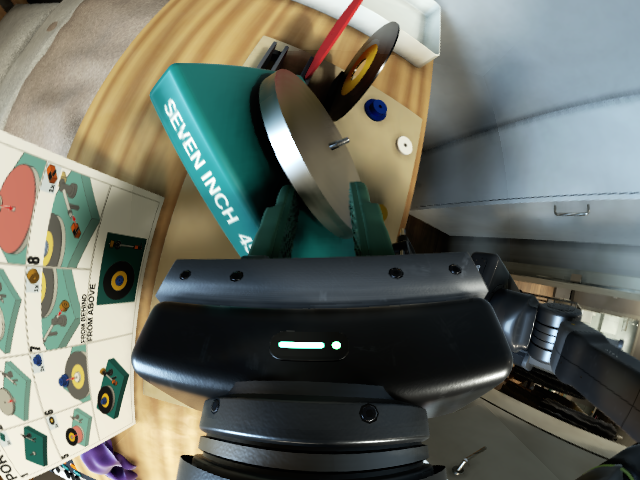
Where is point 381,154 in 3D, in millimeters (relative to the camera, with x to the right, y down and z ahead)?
(109, -152, 403)

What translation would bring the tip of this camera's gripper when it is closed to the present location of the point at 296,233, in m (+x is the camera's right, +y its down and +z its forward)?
(-0.019, 0.025, 0.010)

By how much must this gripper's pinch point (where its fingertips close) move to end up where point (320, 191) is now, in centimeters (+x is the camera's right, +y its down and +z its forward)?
(-0.2, 0.0, -1.3)

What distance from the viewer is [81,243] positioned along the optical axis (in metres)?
0.170

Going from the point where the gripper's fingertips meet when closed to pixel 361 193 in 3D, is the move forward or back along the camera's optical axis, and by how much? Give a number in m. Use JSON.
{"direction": "back", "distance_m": 0.023}

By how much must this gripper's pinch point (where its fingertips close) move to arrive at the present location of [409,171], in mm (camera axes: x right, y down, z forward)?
(168, -100, 265)

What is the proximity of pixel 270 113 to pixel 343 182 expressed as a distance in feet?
0.302

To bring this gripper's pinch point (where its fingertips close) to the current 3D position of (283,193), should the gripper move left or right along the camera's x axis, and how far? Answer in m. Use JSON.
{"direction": "left", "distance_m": 0.025}

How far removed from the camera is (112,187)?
0.648ft

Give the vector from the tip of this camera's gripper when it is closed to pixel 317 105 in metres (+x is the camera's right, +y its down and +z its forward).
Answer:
(-0.005, -0.113, 0.068)

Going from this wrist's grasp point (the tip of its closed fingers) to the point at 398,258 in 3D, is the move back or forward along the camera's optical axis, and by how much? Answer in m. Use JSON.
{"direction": "back", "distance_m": 0.085}

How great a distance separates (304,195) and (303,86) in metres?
0.138

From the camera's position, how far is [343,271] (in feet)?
0.242

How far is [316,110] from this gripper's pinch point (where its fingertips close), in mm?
113

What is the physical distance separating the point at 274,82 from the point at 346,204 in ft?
0.357

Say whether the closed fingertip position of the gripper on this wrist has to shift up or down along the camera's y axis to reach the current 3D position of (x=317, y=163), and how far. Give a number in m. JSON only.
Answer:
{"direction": "up", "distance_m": 0.023}

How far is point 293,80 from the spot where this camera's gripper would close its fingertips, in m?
0.119

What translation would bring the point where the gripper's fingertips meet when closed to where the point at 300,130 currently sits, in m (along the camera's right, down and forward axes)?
(-0.016, -0.045, -0.008)

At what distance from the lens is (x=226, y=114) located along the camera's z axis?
0.133 meters

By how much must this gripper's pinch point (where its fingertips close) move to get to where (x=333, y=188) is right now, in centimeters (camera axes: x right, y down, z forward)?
(0.7, -0.8, 1.3)
